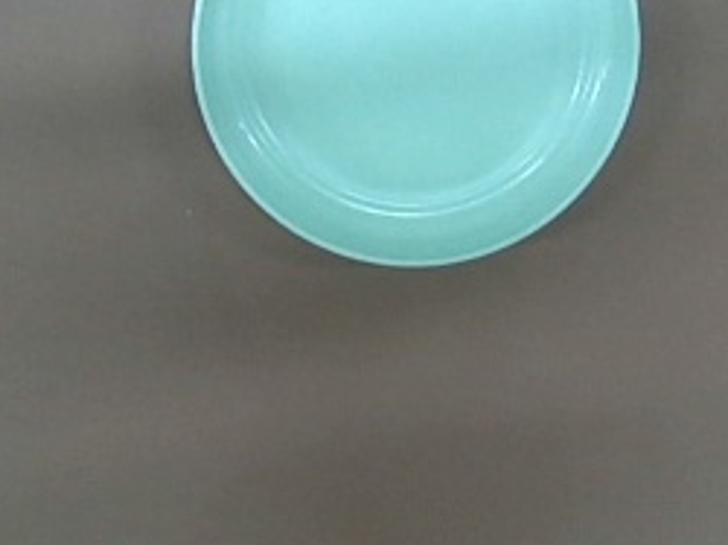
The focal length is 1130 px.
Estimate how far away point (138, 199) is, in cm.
53.2
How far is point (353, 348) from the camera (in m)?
0.56
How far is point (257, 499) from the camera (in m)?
0.58
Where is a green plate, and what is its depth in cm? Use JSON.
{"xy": [412, 45], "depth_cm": 51.4}
